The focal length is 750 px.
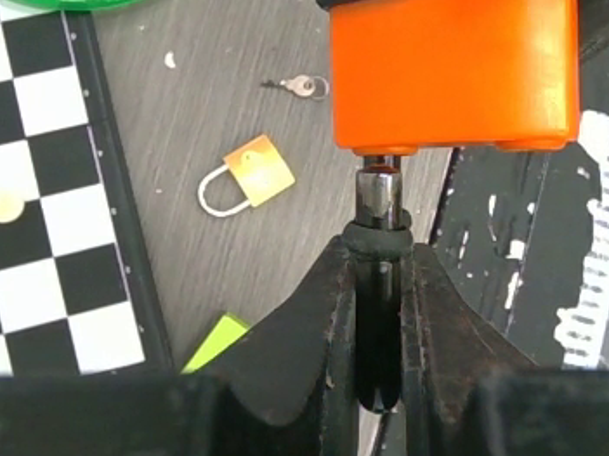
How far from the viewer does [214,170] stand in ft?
1.560

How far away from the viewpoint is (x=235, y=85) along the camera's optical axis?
0.483m

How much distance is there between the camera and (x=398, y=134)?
12.3 cm

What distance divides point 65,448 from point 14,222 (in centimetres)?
44.8

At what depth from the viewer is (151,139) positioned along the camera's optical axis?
479 mm

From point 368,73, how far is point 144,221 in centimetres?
37.1

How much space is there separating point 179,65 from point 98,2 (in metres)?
0.061

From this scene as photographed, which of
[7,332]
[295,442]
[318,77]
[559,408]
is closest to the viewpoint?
[559,408]

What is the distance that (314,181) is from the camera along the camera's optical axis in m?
0.485

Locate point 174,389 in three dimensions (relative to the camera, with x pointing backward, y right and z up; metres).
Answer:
(-0.038, -0.006, -0.008)

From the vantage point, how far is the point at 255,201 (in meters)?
0.473

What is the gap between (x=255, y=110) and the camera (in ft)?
1.586

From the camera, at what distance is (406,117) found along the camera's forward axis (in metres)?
0.121

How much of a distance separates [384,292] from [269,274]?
1.170ft

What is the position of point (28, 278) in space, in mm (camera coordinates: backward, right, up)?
(-455, -157, -27)

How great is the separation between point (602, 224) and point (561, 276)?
46mm

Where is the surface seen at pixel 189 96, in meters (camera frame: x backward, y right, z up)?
(-0.481, -0.071, 0.084)

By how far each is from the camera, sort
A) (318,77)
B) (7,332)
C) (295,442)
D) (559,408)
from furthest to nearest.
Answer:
(318,77) → (7,332) → (295,442) → (559,408)

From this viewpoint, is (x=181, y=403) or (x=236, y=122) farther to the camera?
(x=236, y=122)

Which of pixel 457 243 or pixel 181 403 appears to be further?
pixel 457 243

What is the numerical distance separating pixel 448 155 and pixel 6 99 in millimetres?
273

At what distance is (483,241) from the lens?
1.601 ft

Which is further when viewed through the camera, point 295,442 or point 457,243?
point 457,243
